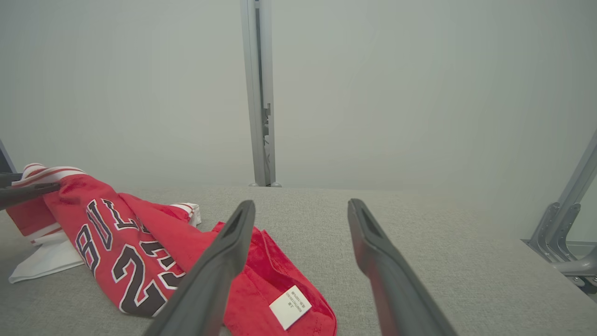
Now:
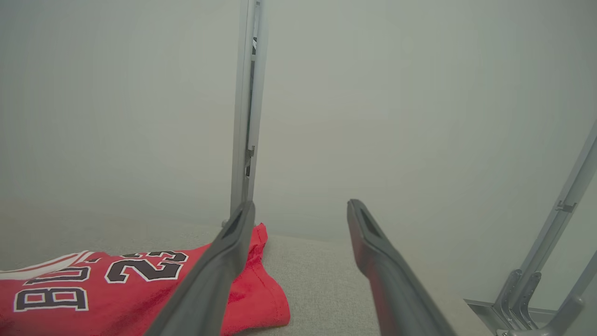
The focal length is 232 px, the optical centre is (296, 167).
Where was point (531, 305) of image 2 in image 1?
[568, 238]
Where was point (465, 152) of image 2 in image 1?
[497, 83]
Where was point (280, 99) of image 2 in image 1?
[291, 50]
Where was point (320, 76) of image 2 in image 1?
[332, 17]
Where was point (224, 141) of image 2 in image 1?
[239, 103]
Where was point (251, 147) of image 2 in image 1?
[266, 105]
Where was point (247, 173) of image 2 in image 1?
[266, 132]
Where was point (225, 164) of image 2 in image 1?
[244, 128]
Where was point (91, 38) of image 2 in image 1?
[89, 13]
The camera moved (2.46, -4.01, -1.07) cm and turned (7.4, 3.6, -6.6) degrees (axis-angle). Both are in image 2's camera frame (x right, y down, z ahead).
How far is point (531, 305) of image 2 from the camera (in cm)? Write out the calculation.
Same point in image 1: (568, 238)
Lens distortion: too large to triangulate
Depth: about 74.8 cm
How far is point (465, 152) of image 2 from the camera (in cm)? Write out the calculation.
Same point in image 1: (497, 83)
Lens distortion: too large to triangulate
Depth: about 67.5 cm
